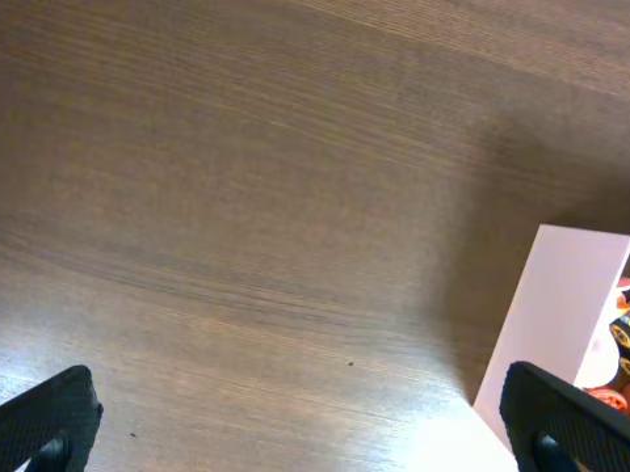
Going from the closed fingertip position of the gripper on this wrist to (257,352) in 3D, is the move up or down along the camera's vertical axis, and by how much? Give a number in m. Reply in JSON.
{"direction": "down", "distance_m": 0.071}

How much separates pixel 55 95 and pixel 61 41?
0.145 feet

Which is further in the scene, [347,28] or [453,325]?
[453,325]

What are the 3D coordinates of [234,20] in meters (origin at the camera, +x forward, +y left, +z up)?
(0.355, 0.068, 0.181)

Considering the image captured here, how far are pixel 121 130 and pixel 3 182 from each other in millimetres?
111

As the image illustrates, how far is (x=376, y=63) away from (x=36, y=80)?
11.31 inches

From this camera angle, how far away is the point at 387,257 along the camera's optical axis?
1.262 feet

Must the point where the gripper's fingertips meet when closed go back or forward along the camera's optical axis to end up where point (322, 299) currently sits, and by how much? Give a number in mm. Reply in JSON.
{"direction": "forward", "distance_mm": 289}

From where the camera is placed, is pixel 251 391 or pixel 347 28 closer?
pixel 347 28

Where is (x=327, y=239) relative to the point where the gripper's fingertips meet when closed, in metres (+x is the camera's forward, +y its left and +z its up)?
(0.284, -0.014, 0.031)

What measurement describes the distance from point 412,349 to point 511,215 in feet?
0.496

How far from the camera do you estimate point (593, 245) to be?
313 mm

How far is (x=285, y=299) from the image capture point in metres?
0.382

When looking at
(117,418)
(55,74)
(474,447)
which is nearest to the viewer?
(55,74)

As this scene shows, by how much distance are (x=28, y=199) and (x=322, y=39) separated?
0.287 meters

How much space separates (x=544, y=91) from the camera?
1.241 feet

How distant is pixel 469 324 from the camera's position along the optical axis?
1.299 ft

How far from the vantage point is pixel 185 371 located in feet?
1.256

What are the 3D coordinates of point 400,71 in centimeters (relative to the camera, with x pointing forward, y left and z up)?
(36.9, -7.4, 14.2)

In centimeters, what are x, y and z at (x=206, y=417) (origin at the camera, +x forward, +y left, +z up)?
(38.9, 10.0, -16.8)

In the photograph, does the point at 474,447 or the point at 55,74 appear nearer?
the point at 55,74

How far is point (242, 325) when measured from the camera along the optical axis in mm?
382

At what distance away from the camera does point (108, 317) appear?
373 mm

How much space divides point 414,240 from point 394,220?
2.5 centimetres

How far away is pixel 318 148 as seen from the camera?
37.1 cm

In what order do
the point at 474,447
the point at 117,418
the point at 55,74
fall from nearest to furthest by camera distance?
1. the point at 55,74
2. the point at 117,418
3. the point at 474,447

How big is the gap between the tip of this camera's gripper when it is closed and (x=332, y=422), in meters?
0.334
